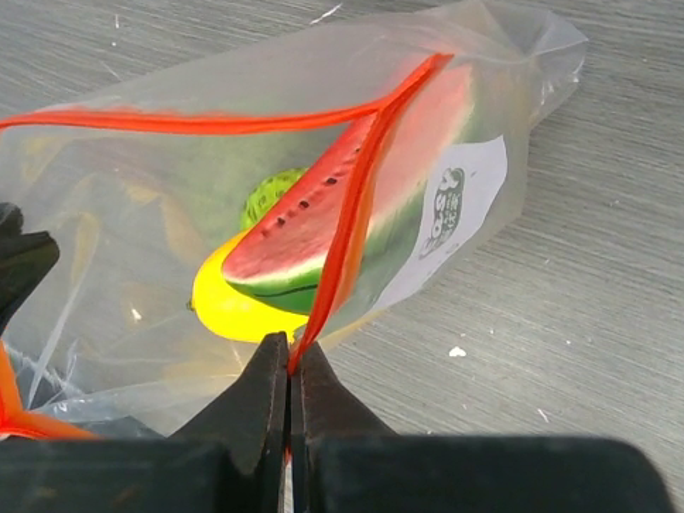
Of the two, the zip-top bag at (517, 62) and the surface at (216, 464), the farther is the zip-top bag at (517, 62).
The range from the camera to the surface at (438, 378) is 37.9 centimeters.
The real-world distance between the zip-top bag at (517, 62) and the surface at (564, 341) is approximately 16.6 centimeters.
The surface at (434, 164) lies at roughly 21.3 centimeters from the camera.
The surface at (673, 334) has a depth from the camera of 32.4 centimeters.
Seen from the camera, the surface at (564, 341) lies at a depth of 34.6 centimeters.
The surface at (573, 38) appears at a camera distance of 32.3 centimeters.
